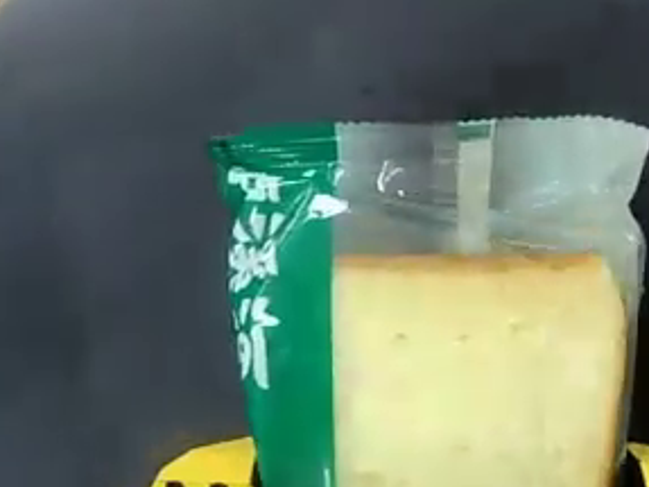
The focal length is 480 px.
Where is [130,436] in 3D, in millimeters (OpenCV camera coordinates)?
(-64, 59, 133)

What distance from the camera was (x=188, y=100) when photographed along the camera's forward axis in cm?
16.1

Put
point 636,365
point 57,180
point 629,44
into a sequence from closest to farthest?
point 636,365, point 629,44, point 57,180

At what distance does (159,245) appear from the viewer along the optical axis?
0.15 meters

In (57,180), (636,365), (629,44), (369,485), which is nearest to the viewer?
(369,485)

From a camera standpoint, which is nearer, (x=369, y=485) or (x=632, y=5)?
(x=369, y=485)

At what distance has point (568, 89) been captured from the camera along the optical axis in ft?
0.43

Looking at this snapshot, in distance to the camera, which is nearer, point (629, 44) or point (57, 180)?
point (629, 44)

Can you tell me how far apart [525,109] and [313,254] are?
0.09 m

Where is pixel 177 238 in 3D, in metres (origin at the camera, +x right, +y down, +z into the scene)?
(-0.047, -0.001, 0.146)

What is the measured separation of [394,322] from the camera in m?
0.09

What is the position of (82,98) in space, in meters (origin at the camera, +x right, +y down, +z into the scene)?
(-0.105, -0.057, 0.176)

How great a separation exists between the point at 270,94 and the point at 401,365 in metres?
0.10

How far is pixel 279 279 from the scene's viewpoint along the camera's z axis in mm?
94

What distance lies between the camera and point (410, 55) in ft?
0.48

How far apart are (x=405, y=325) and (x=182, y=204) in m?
0.09

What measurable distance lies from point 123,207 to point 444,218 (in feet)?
0.37

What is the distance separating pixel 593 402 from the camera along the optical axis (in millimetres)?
74

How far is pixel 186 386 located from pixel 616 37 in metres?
0.18

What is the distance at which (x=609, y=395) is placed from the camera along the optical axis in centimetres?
7.4

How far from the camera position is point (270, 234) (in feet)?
0.32
